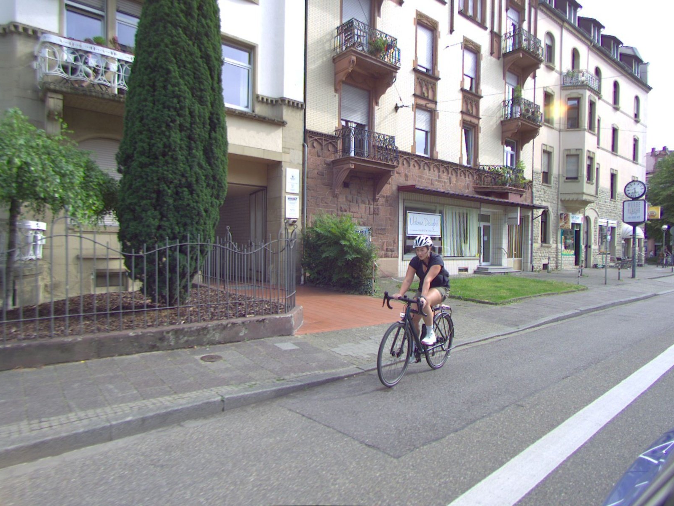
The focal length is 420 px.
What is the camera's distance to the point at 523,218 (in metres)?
24.4

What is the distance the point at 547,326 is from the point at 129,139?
8.30 m

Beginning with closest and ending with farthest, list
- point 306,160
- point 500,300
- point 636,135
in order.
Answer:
1. point 500,300
2. point 306,160
3. point 636,135

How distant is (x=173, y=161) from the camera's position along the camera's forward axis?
5.86 m

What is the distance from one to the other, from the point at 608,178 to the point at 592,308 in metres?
25.7

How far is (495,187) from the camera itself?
20930mm

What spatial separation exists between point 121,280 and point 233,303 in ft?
7.33

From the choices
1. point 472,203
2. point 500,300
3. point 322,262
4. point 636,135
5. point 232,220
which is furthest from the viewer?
point 636,135

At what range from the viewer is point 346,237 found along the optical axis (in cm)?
1174

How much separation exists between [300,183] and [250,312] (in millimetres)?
7885

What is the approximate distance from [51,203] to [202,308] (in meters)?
2.58

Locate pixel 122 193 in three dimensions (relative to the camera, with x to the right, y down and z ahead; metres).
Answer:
(-3.10, -0.83, 5.87)

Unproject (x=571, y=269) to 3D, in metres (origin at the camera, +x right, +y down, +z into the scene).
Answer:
(14.32, 0.94, 26.32)

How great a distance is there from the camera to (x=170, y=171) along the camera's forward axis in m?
5.82

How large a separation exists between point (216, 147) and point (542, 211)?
23559 millimetres

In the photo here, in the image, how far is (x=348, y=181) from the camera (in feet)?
50.9

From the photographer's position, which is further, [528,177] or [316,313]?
[528,177]

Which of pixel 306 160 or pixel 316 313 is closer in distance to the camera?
pixel 316 313

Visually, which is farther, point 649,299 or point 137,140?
point 649,299

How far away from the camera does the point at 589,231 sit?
99.7ft

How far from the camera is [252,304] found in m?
7.25

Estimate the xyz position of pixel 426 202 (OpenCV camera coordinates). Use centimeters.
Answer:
(397, -219, 1899)

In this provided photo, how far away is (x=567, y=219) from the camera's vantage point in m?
26.5
